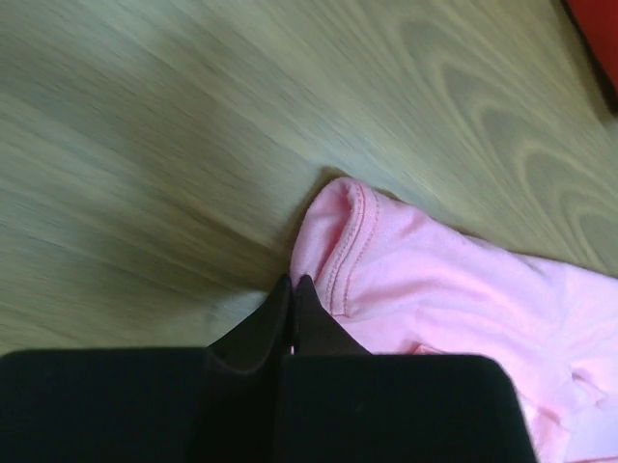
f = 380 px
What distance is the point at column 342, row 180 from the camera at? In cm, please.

14.2 centimeters.

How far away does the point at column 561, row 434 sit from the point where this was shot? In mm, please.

258 millimeters.

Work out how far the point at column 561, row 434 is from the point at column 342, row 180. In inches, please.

10.0 inches.

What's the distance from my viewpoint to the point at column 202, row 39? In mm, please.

113 millimeters.

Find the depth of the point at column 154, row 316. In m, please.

0.141 meters.

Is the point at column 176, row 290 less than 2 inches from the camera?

No.

